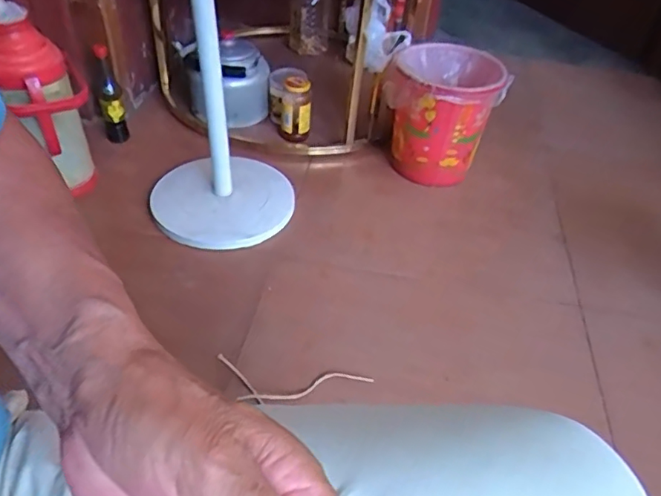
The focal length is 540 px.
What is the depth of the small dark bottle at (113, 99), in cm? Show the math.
Edge pixels: (99, 44), (118, 143)
True span ≈ 23.9 cm
Span in the image = √((118 − 99)² + (143 − 44)²) = 101 px
Depth = focal length × true span / span in the image = 540 × 23.9 / 101 = 127.8 cm
